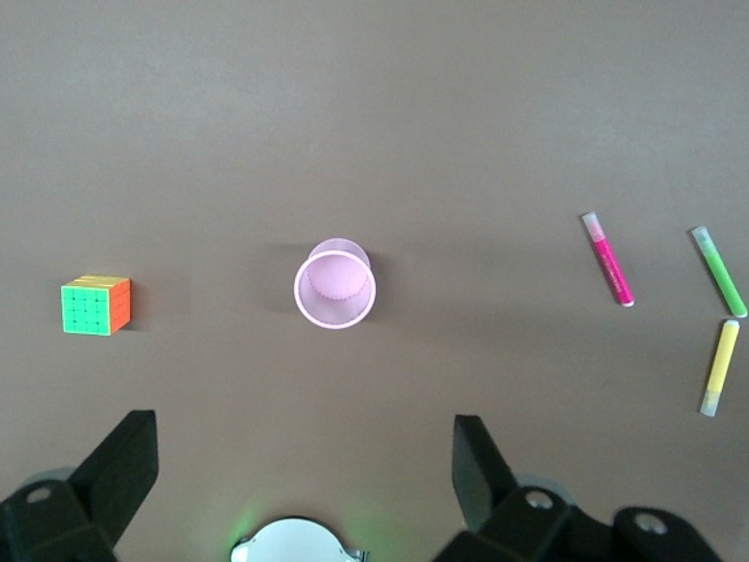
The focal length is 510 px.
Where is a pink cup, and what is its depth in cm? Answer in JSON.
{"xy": [334, 281], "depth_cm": 64.2}
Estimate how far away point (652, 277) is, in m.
0.64
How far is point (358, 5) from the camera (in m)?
0.59
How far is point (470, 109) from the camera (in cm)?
60.6
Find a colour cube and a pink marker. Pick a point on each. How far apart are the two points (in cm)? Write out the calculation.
Colour cube: pixel (94, 301), depth ≈ 61.2 cm
Pink marker: pixel (602, 246), depth ≈ 62.6 cm
Gap across the image ≈ 63.2 cm
Depth gap = 62.6 - 61.2 = 1.4 cm
Straight-line distance = √(gap across the image² + depth gap²) = √(63.2² + 1.4²) = 63.2 cm
